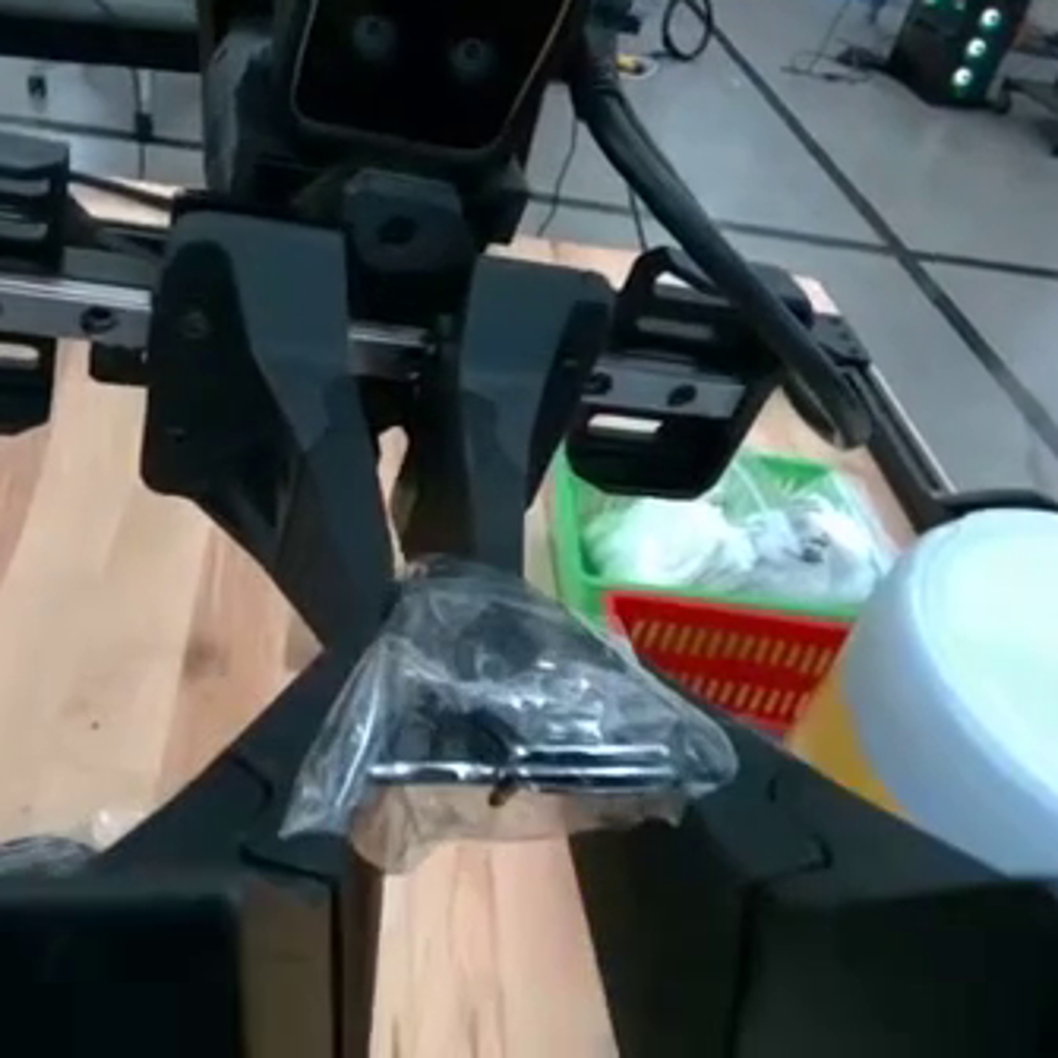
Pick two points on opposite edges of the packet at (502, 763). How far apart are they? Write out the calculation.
Physical span ≈ 2.5 cm
Edges: (347, 676), (615, 826)
Apparent span = √((615 − 347)² + (826 − 676)²) = 307 px
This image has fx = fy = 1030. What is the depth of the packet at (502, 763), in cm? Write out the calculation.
Distance = focal length × physical span / apparent span = 1030 × 2.5 / 307 = 8.4 cm
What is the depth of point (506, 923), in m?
0.374
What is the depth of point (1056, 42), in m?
4.748
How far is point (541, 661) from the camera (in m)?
0.093
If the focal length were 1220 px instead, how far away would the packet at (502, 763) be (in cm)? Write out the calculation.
Distance = focal length × physical span / apparent span = 1220 × 2.5 / 307 = 9.9 cm
